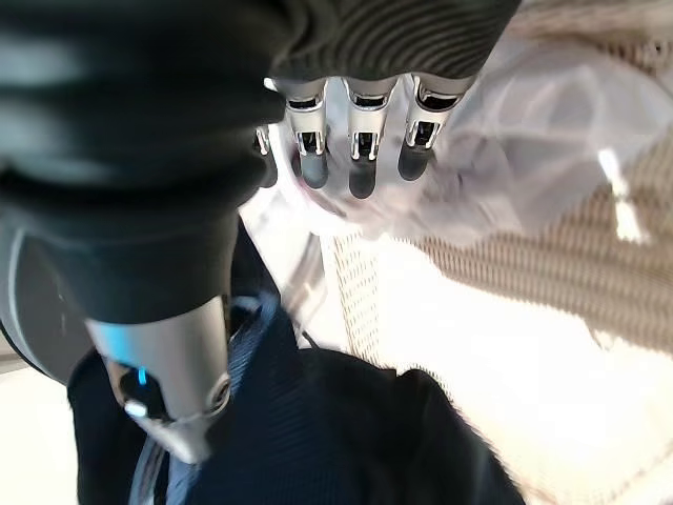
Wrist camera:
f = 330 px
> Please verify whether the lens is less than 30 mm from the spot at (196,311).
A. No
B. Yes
A
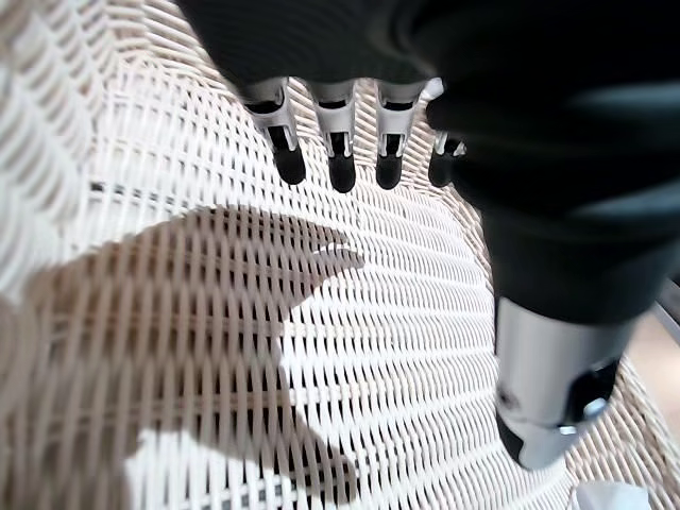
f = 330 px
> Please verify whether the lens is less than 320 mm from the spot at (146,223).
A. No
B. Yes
B
